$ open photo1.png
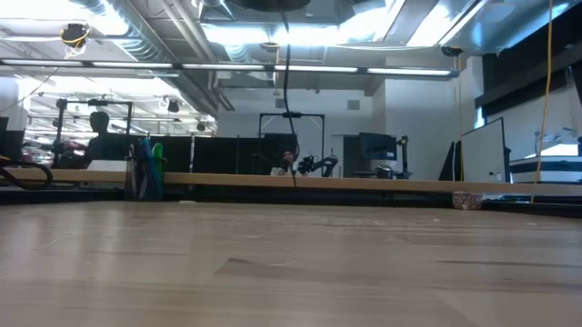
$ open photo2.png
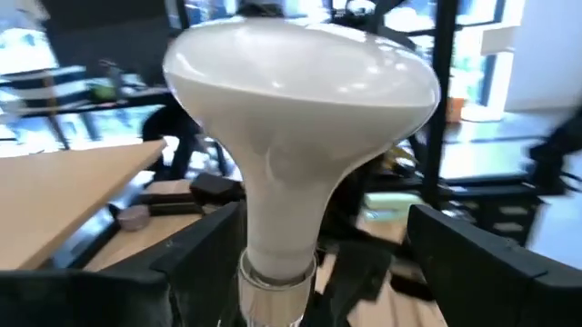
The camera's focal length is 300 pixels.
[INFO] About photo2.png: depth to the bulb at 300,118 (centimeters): 9.1
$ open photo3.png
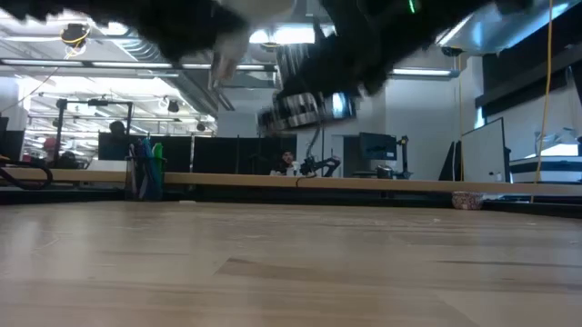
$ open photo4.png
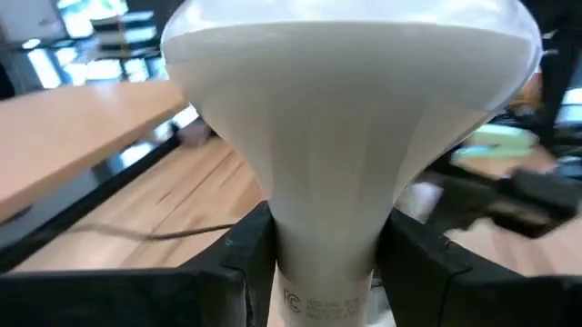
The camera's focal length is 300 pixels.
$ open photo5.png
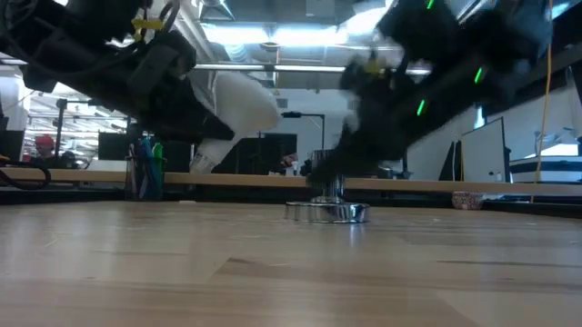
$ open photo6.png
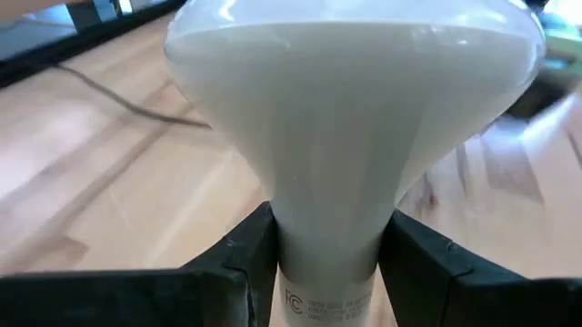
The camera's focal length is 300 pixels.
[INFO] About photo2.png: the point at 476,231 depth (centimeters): 8.0
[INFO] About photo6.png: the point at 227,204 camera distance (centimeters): 23.3
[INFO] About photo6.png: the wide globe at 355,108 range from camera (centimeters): 5.4
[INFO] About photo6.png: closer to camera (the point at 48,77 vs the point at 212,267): point at 212,267
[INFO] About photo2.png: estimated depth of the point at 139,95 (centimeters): 207.2
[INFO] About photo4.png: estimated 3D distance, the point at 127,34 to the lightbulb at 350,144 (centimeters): 256.1
